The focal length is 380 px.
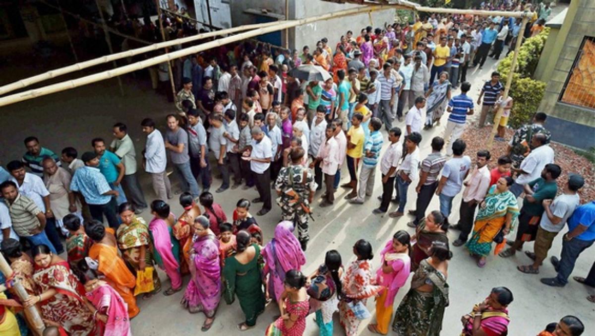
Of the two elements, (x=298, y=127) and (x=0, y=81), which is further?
(x=0, y=81)

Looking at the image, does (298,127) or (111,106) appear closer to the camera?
(298,127)

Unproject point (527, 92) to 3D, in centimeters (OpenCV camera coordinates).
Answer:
(471, -154, 781)

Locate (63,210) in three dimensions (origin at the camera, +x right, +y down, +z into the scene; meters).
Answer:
(-3.04, 0.55, 4.96)

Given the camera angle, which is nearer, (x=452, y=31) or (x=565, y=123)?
(x=565, y=123)

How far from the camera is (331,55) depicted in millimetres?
10250

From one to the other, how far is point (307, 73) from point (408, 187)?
2.67 meters

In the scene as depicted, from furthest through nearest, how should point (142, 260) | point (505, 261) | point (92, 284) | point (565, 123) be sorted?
point (565, 123) > point (505, 261) > point (142, 260) > point (92, 284)

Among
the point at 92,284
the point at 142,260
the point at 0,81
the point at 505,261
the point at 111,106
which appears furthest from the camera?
the point at 0,81

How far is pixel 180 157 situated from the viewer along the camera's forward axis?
5.65 m

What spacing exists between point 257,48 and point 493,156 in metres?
5.95

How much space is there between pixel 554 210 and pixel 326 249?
2.78m

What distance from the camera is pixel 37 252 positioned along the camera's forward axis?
3400 millimetres

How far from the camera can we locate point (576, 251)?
174 inches

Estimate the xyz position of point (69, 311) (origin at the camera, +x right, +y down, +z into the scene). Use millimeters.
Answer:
(-2192, 1379, 3670)

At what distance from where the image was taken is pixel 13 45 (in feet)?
47.2

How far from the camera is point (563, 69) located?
297 inches

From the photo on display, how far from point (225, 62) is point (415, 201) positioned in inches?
236

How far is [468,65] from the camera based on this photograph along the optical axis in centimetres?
1280

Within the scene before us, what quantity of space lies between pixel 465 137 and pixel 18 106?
10.8m

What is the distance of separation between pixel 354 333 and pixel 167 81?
27.0 feet

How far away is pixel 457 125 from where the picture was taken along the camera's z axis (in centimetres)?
716

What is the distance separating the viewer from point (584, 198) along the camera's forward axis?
247 inches
